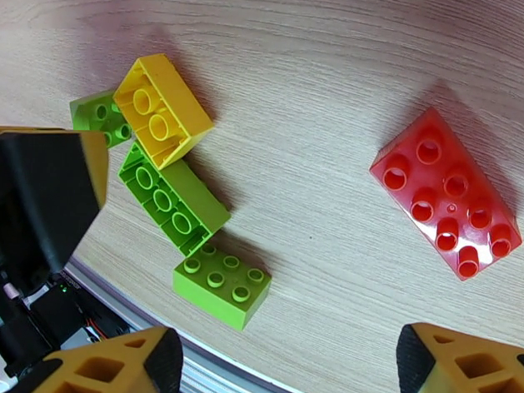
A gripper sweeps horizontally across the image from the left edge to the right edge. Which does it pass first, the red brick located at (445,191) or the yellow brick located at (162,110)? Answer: The yellow brick.
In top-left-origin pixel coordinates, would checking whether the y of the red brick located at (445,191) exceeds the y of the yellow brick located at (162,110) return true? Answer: Yes.
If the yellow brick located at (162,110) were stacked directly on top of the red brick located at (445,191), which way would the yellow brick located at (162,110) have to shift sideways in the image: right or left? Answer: Right.
